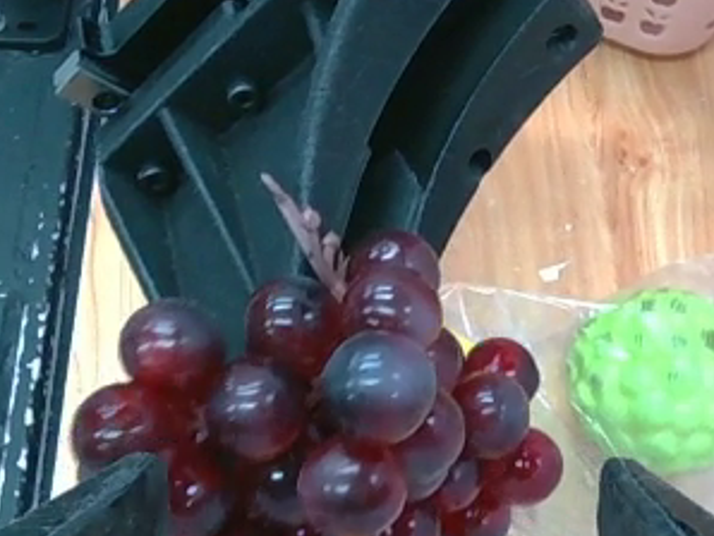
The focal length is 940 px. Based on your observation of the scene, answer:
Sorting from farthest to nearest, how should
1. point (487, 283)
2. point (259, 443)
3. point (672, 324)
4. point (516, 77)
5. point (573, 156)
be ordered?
point (573, 156) > point (487, 283) > point (672, 324) > point (516, 77) > point (259, 443)

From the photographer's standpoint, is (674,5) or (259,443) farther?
(674,5)

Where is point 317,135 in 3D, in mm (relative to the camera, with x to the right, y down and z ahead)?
(-7, -24, 179)

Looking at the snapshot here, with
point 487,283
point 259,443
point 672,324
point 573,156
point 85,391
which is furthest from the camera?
point 573,156

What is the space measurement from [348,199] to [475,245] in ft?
0.928

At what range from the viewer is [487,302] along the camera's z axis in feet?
1.379

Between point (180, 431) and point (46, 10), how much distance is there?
1.368ft

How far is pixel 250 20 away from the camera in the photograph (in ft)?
0.622

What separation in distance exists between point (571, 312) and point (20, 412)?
253 mm

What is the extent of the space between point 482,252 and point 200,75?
280mm

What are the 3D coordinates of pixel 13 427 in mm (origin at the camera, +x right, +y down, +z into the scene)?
(-151, 71, 417)

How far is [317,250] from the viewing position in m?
0.177

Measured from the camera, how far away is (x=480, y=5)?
20.4 cm

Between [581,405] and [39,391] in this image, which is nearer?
[581,405]

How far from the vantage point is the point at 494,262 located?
0.457m

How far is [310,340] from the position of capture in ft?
0.540

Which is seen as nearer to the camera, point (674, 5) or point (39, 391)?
point (39, 391)

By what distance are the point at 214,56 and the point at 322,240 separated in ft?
0.148

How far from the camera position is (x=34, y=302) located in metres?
0.447

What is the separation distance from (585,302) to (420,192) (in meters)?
0.253

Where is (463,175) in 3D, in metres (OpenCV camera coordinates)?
(0.024, -0.020, 0.208)

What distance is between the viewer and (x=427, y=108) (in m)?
0.208

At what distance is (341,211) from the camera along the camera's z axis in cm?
18.5
